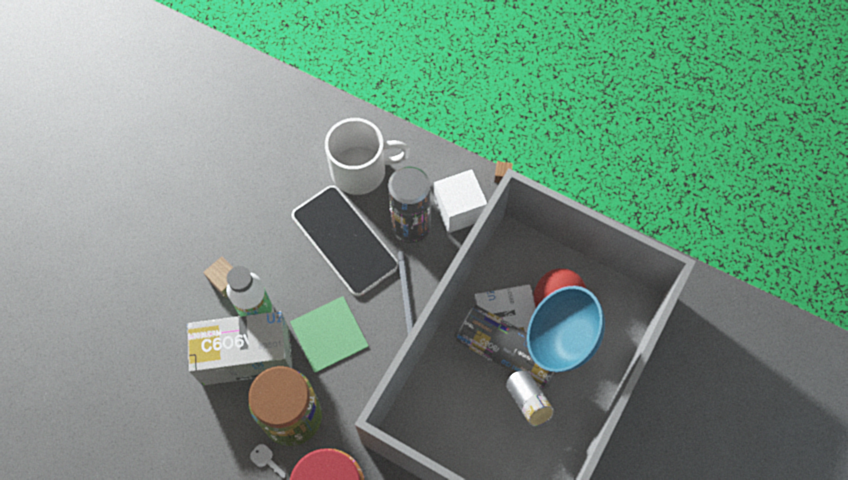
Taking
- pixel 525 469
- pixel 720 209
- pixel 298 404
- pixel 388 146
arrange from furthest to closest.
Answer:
pixel 720 209, pixel 388 146, pixel 525 469, pixel 298 404

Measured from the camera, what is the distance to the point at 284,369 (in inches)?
42.10

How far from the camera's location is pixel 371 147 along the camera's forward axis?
130.5 centimetres

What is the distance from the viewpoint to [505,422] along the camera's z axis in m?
1.158

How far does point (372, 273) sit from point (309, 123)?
0.259m

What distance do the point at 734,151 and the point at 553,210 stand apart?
1298mm

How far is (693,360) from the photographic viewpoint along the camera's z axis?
1192mm

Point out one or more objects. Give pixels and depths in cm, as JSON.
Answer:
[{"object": "jar", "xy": [285, 406], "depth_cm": 105.2}, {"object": "can", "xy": [500, 343], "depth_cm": 112.3}]

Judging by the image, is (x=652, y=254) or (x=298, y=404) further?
(x=652, y=254)

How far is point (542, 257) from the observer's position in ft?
4.091

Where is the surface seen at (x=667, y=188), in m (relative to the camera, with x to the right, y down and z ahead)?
(0.608, -0.129, 2.268)

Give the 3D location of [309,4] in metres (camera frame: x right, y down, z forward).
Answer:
(-0.314, -0.647, 2.493)

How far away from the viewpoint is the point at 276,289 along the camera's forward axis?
1234 millimetres

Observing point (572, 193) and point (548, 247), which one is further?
point (572, 193)

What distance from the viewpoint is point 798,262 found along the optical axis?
2.188 meters

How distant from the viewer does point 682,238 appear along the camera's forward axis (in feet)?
7.265

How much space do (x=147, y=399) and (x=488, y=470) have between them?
0.448 m

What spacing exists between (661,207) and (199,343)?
1.429 m
